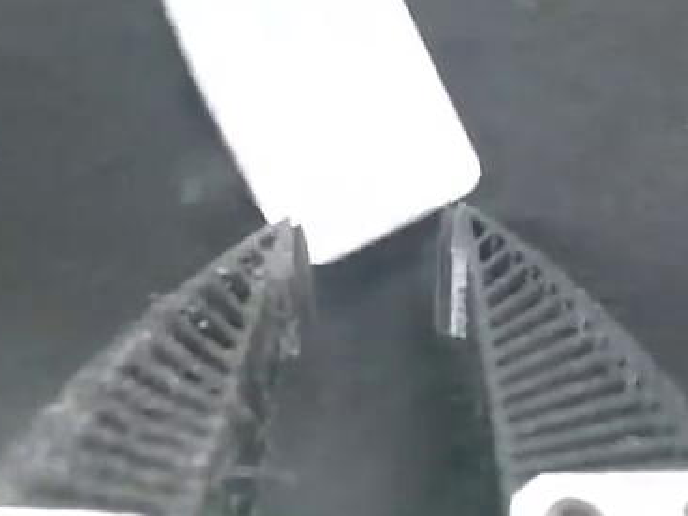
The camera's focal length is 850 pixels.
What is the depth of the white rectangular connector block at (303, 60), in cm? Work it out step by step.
Real size ≈ 3.6 cm
Edges: (210, 107), (406, 9)
Size in pixels = √((406 − 210)² + (107 − 9)²) = 219 px
Distance from the camera = focal length × real size ÷ size in pixels = 850 × 3.6 ÷ 219 = 14.0 cm
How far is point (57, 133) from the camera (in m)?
0.14
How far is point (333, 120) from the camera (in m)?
0.14
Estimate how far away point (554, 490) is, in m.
0.08
